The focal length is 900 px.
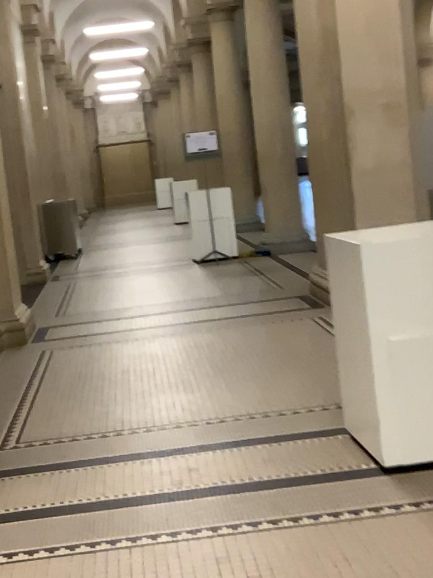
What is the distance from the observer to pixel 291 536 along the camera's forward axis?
3397 millimetres

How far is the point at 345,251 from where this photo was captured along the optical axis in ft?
12.9

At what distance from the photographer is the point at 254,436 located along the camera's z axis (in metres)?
4.57

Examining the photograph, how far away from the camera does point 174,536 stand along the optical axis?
348 centimetres

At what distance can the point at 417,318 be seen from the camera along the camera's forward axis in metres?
3.89

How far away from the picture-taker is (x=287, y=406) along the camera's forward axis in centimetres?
497

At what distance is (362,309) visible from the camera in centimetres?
391
